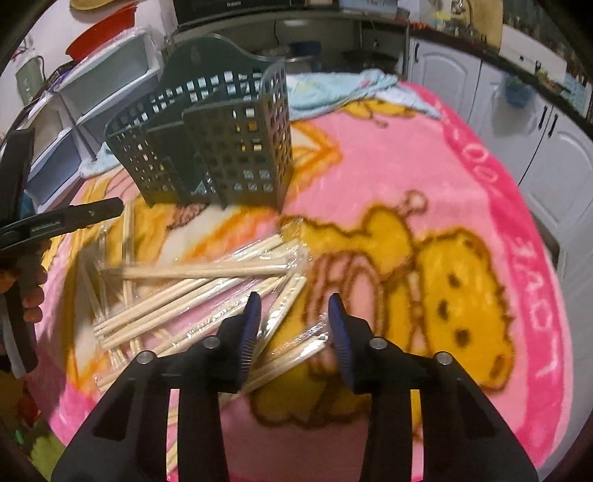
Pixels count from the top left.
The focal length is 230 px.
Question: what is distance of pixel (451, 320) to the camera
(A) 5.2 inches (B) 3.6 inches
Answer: (A)

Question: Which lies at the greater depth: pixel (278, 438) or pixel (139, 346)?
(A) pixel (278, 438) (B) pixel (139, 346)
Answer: (B)

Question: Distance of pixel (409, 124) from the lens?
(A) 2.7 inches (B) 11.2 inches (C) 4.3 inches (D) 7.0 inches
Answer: (B)

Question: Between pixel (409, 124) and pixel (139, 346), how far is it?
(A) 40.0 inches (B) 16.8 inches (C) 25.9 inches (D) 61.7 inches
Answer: (B)

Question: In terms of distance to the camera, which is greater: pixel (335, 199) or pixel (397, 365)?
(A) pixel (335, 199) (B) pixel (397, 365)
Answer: (A)

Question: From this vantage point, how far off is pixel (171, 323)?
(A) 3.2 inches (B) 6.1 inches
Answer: (B)

